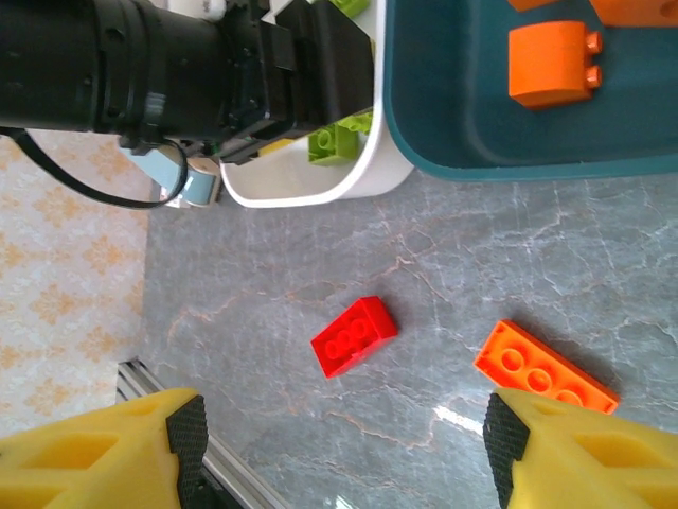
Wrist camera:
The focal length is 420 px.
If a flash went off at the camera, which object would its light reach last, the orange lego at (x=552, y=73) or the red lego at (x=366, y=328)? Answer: The red lego.
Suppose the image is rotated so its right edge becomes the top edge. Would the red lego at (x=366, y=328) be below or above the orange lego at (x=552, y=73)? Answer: Below.
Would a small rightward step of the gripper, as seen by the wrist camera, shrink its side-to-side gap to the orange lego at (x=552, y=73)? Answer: Yes.
